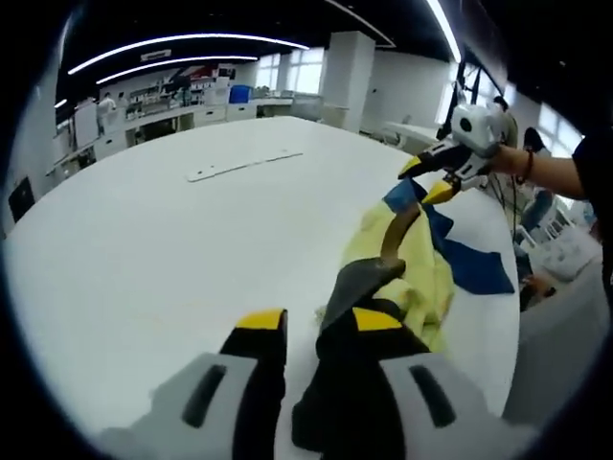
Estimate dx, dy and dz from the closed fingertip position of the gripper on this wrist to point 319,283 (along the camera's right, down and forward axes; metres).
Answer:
(0.007, 0.006, 0.071)

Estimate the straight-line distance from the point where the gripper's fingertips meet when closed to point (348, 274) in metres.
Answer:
0.049

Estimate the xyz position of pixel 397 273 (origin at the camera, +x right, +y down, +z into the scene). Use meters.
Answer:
(0.069, 0.039, 0.155)

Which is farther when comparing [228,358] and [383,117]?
[383,117]

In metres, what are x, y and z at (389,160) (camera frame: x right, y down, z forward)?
(0.232, -0.206, 0.582)

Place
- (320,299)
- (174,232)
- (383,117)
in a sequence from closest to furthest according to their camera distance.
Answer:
1. (320,299)
2. (174,232)
3. (383,117)

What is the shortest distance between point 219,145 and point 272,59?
6622 millimetres

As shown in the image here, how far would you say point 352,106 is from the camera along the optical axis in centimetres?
371.8

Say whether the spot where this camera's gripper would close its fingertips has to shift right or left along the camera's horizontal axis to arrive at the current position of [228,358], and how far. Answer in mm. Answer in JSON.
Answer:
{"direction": "left", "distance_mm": 32}

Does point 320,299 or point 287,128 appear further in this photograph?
point 287,128

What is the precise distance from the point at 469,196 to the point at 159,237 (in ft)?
2.386

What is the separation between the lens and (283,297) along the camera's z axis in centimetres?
17.7

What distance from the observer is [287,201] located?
0.309 m

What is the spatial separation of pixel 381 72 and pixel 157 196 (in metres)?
5.170

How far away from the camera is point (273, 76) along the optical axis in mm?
4920

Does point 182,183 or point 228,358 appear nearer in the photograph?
point 228,358

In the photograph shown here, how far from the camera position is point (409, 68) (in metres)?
3.109

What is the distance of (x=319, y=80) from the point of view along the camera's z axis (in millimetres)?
4208

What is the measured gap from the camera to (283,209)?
0.954ft

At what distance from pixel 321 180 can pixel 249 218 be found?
6.88 inches

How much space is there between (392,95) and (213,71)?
5111mm

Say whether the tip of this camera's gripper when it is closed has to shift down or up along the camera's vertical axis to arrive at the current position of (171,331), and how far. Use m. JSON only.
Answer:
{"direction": "down", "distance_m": 0.040}

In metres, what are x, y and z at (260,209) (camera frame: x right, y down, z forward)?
(-0.080, -0.025, 0.285)

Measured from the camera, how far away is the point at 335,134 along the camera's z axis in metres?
0.770

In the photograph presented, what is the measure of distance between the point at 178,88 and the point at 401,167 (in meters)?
5.902

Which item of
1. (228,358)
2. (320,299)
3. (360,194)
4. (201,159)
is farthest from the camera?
(201,159)

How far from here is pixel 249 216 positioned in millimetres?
269
